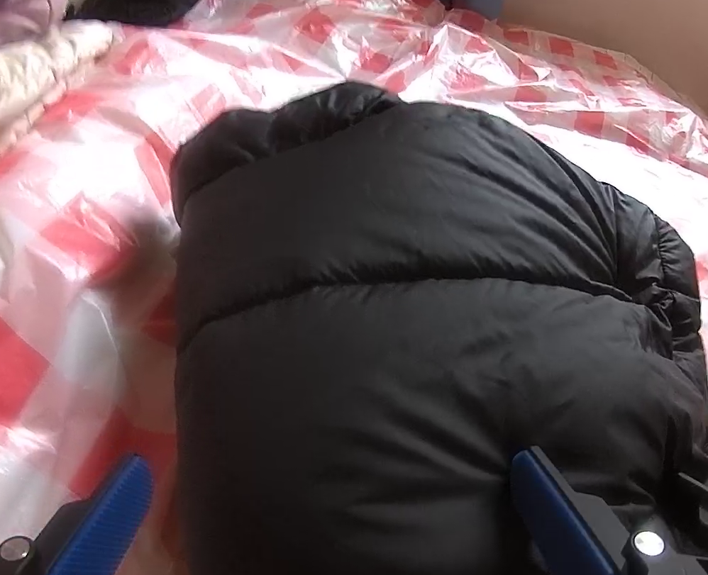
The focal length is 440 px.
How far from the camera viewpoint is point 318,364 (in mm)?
127

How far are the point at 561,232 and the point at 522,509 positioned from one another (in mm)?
127

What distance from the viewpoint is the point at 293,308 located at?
0.143 m

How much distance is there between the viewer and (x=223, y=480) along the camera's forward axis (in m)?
0.116

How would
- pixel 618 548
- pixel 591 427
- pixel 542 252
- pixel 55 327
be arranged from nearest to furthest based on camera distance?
pixel 618 548, pixel 591 427, pixel 542 252, pixel 55 327

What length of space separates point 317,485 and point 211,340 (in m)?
0.068

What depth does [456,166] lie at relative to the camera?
18.5cm

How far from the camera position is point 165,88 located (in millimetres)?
368

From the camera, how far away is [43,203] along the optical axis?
0.755ft

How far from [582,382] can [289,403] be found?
3.63 inches

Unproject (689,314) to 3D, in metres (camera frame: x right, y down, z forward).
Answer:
(0.187, 0.009, 0.192)

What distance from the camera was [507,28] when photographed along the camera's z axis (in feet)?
2.705

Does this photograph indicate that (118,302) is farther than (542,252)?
Yes

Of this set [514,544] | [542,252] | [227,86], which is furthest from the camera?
[227,86]

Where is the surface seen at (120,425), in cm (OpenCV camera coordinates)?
(-13.2, 7.5, 21.4)

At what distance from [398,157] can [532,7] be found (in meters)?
1.019

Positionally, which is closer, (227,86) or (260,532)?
(260,532)

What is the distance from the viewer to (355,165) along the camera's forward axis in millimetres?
187

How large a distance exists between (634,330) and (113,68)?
1.515ft

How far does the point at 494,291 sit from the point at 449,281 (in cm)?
1.7

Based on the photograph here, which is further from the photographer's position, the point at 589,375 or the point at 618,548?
the point at 589,375

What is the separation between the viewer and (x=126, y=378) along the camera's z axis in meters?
0.233

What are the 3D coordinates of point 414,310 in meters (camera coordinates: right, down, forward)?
(0.019, 0.007, 0.138)
